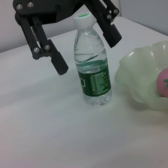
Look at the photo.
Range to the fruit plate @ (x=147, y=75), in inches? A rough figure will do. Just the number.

18

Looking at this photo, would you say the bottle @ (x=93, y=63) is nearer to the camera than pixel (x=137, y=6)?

Yes

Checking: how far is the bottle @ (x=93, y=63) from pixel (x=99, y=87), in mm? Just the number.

50

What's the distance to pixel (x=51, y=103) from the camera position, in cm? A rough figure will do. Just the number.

47

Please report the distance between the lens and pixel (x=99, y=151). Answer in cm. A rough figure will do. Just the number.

34

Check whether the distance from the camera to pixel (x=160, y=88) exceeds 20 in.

No

